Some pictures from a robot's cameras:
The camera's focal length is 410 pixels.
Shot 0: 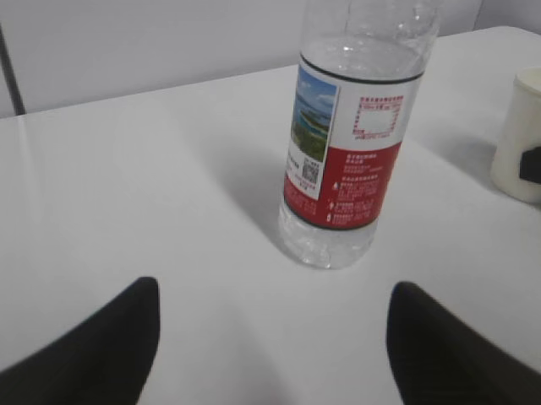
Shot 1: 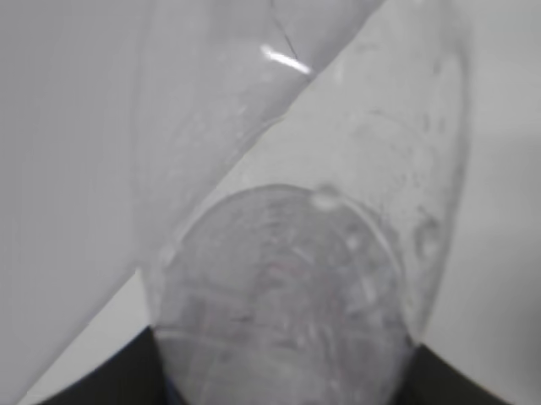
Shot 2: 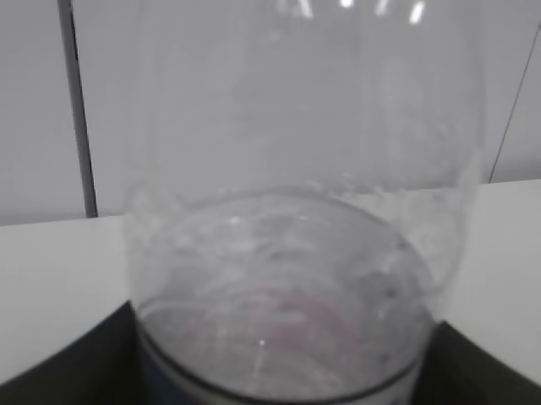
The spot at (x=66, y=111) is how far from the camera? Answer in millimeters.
Approx. 271 millimetres
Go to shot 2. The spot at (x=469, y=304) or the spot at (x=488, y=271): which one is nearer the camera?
The spot at (x=469, y=304)
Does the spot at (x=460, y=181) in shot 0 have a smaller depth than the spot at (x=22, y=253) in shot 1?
No
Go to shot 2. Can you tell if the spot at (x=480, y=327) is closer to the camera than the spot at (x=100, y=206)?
Yes
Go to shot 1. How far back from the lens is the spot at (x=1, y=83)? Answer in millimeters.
Approx. 260 millimetres
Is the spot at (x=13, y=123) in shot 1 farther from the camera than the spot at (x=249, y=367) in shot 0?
Yes
